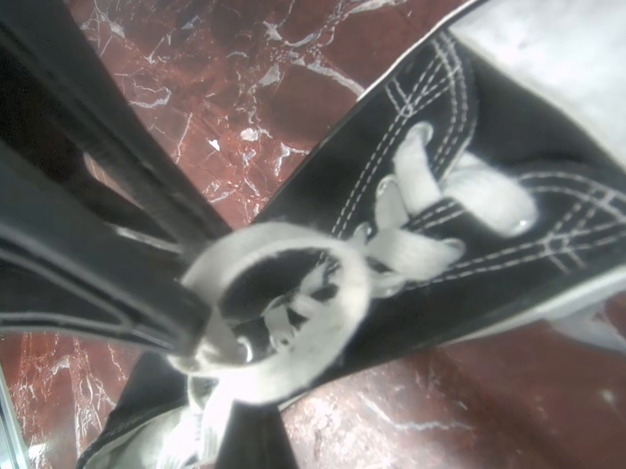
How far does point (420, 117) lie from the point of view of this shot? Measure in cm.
11 cm.

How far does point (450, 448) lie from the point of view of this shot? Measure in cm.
13 cm.

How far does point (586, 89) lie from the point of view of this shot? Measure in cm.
9 cm.

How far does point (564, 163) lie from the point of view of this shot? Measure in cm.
9 cm.

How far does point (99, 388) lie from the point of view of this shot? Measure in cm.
22 cm.

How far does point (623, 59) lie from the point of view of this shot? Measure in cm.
9 cm.

